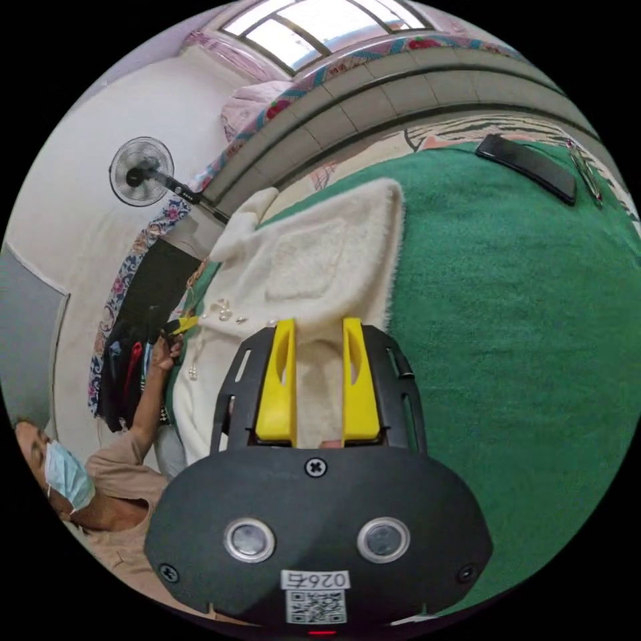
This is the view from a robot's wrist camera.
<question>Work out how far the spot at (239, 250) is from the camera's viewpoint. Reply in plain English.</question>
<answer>The spot at (239, 250) sits 50 centimeters from the camera.</answer>
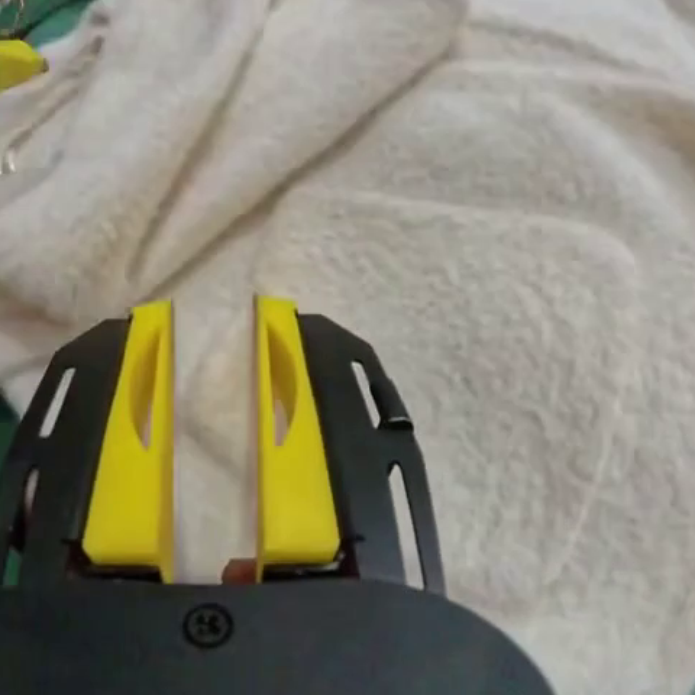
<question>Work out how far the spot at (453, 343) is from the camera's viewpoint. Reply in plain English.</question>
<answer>The spot at (453, 343) sits 17 centimeters from the camera.</answer>
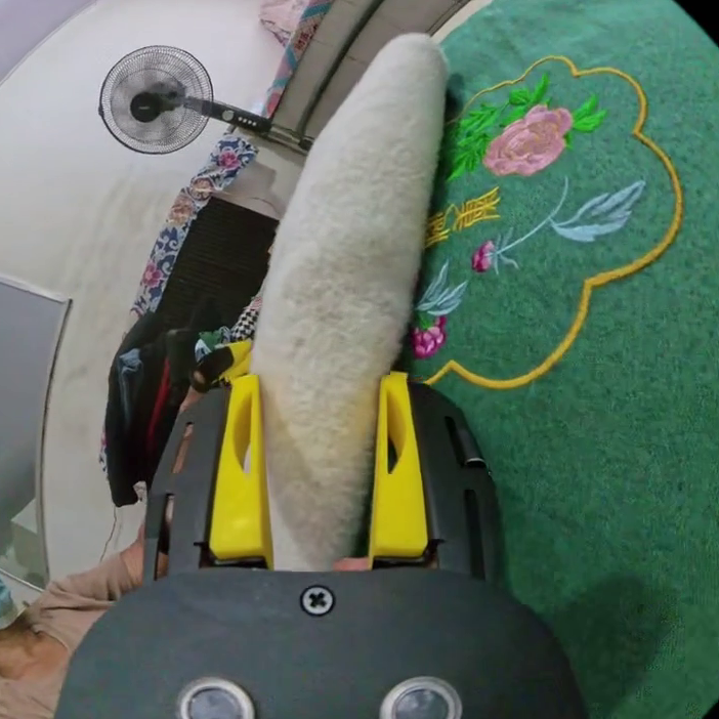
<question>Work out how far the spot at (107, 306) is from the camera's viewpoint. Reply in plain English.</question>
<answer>The spot at (107, 306) sits 107 centimeters from the camera.</answer>
